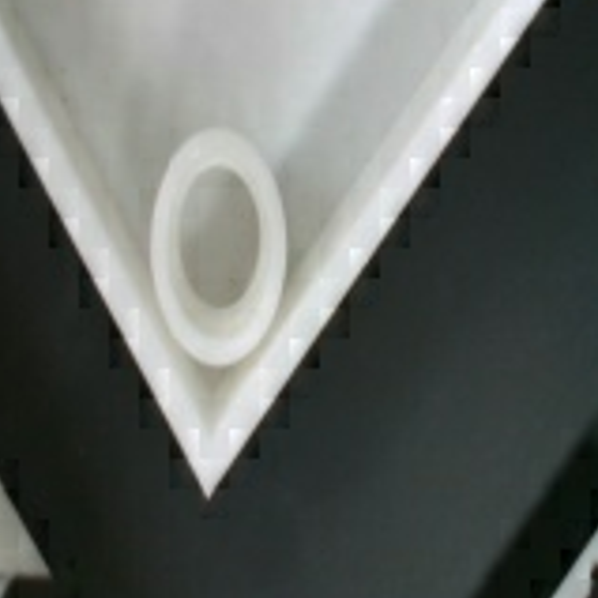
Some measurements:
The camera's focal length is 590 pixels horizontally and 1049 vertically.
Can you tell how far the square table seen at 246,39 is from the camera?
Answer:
166 mm
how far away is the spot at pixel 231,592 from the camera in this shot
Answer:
180 mm
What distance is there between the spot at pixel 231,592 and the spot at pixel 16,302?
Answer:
77 mm
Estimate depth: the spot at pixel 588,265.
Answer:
187 mm
